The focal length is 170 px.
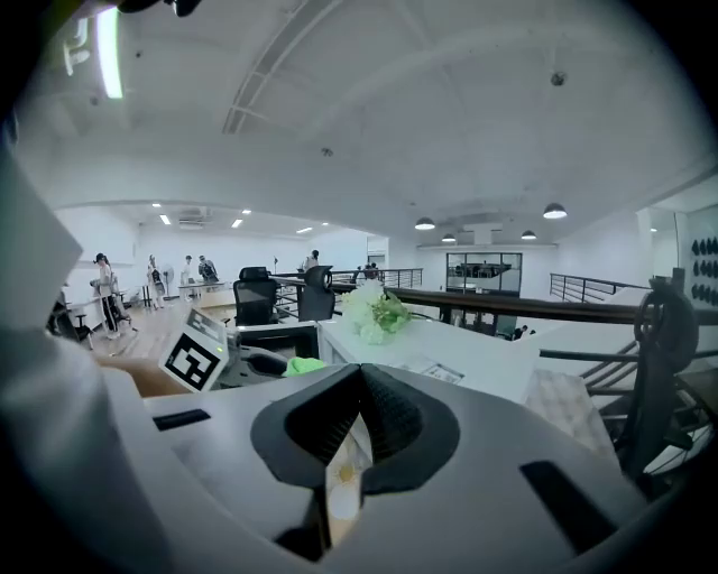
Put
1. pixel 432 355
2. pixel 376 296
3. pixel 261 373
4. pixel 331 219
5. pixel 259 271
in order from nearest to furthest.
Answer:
pixel 261 373
pixel 432 355
pixel 376 296
pixel 259 271
pixel 331 219

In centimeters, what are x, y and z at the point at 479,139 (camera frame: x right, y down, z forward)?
(211.8, -251.9, 211.8)

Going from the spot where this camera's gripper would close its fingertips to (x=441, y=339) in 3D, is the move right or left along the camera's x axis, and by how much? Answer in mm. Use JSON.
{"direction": "right", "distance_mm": 177}

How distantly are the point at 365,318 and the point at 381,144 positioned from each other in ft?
11.71

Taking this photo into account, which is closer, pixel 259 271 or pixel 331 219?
pixel 259 271

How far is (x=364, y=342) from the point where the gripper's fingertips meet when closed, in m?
0.24

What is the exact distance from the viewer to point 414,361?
0.25 m

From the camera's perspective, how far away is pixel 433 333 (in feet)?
1.18

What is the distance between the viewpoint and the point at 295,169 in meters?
2.84

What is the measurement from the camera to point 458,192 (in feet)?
13.07

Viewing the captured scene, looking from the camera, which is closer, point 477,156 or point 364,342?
point 364,342

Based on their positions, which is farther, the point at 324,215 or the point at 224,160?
the point at 324,215

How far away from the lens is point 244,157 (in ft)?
7.08

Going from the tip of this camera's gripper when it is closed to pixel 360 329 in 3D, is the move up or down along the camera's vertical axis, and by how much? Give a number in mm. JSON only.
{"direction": "down", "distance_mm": 46}

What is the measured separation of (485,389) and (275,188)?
3.67 meters

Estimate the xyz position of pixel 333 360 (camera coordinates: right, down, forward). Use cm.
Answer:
(-7.9, 23.1, 45.6)

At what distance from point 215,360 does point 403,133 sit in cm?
363.6

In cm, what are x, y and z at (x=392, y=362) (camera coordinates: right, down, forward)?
(4.9, 13.2, 25.2)

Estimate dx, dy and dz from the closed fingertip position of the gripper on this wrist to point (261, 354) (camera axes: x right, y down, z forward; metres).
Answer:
(-0.153, 0.068, 0.132)

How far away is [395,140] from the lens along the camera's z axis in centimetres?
258.1

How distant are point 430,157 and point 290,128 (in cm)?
273.4

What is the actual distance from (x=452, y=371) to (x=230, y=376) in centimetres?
30.2

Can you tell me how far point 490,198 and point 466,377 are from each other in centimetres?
572.6

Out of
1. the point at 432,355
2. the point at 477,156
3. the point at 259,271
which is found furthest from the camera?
the point at 477,156

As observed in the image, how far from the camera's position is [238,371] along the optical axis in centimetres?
17.5

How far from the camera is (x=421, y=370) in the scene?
22.5 centimetres

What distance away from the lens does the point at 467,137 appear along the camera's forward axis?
7.118 feet
